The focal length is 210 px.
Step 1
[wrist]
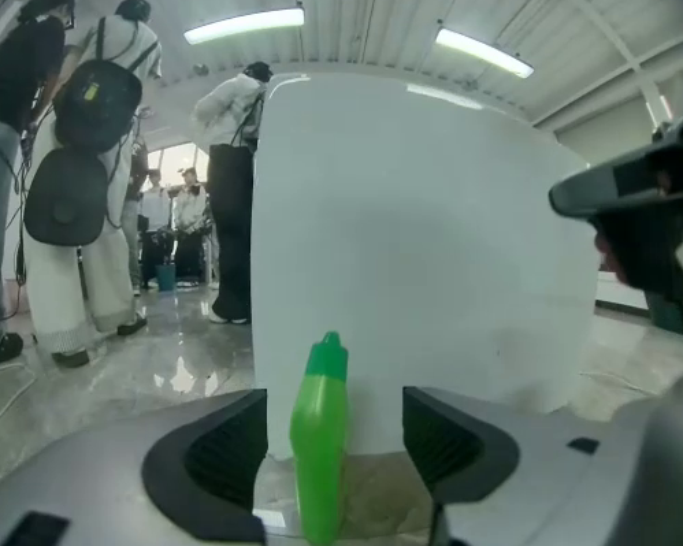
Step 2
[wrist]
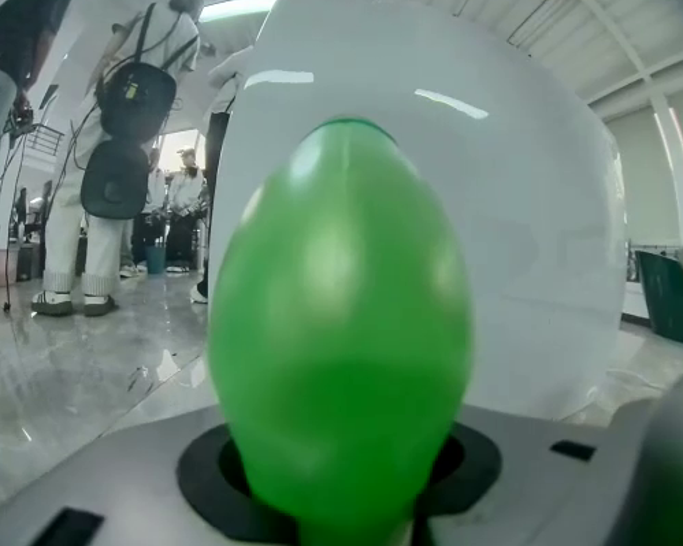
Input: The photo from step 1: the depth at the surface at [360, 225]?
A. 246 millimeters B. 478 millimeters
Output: A
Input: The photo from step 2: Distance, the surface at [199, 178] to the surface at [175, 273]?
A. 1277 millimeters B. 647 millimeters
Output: A
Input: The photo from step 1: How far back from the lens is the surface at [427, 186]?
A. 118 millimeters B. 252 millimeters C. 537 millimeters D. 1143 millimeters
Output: B
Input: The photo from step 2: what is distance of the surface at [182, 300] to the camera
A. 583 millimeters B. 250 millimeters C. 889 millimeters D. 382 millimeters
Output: C
